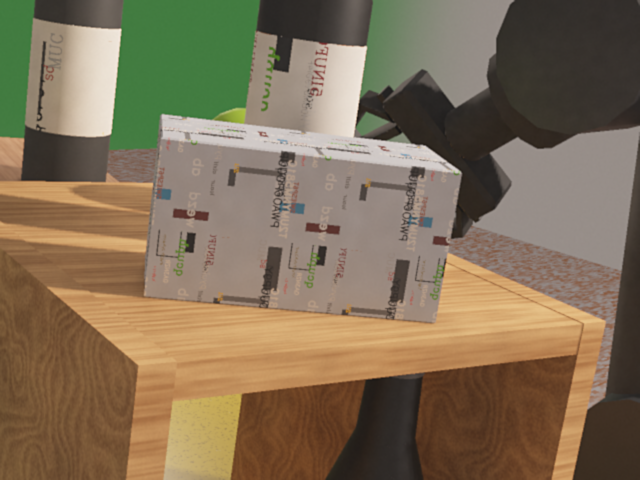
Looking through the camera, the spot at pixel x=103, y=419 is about 42.9cm away.
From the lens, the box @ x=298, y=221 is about 48.4cm away.
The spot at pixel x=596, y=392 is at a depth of 340.1cm.
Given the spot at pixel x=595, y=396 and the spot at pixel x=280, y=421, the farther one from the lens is the spot at pixel x=595, y=396.
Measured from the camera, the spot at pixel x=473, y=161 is 85.6cm away.
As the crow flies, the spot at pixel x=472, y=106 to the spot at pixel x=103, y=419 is 47.5cm.
